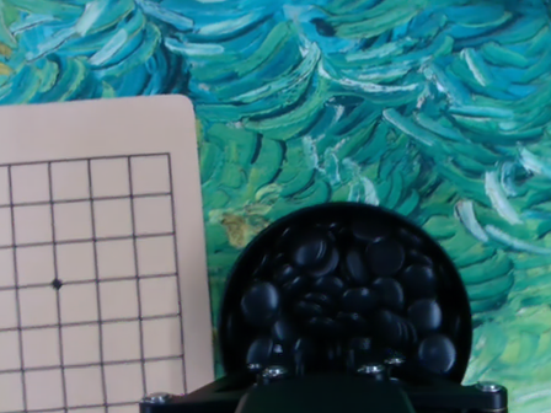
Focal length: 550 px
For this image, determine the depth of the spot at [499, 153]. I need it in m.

0.326 m

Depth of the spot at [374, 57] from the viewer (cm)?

33.4 cm

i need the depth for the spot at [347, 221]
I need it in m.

0.290 m

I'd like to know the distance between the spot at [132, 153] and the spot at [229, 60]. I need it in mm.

79 mm

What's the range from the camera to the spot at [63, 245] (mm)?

336 mm

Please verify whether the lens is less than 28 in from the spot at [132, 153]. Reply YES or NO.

YES

